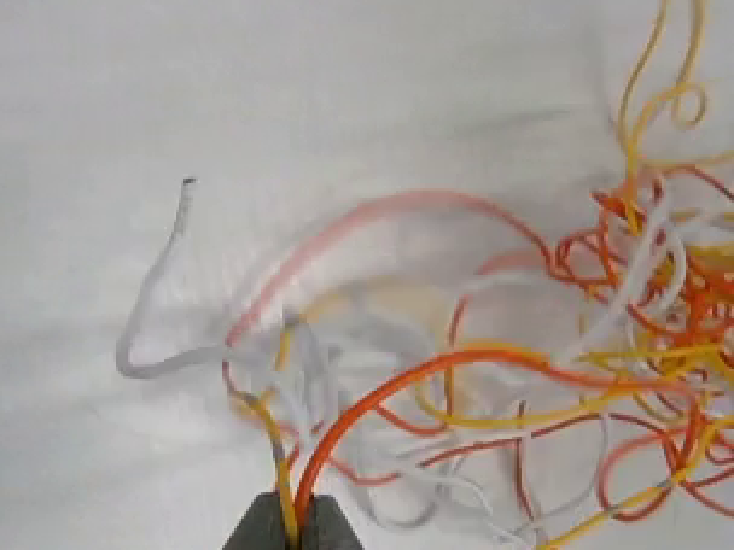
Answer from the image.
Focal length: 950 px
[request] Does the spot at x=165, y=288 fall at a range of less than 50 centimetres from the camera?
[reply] yes
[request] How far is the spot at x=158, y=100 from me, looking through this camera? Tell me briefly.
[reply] Roughly 27.0 centimetres from the viewpoint.
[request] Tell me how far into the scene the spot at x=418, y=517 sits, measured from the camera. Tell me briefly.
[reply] It's roughly 29.4 centimetres from the lens.
